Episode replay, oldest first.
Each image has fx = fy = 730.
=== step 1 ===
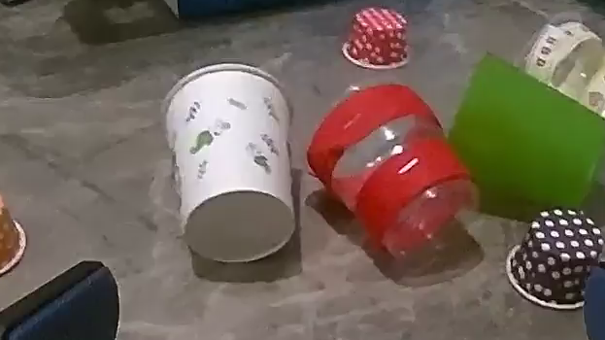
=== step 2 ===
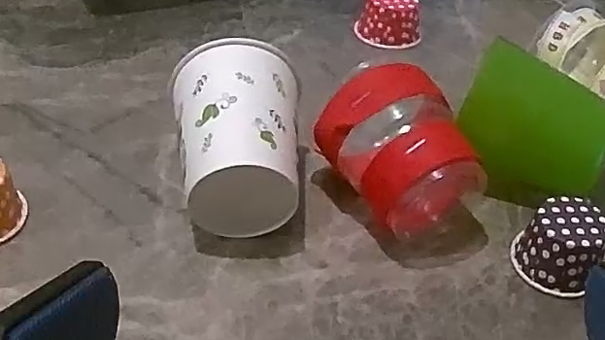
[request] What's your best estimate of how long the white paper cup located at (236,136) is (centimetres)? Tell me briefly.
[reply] around 10.0 centimetres
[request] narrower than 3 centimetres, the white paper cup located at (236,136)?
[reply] No
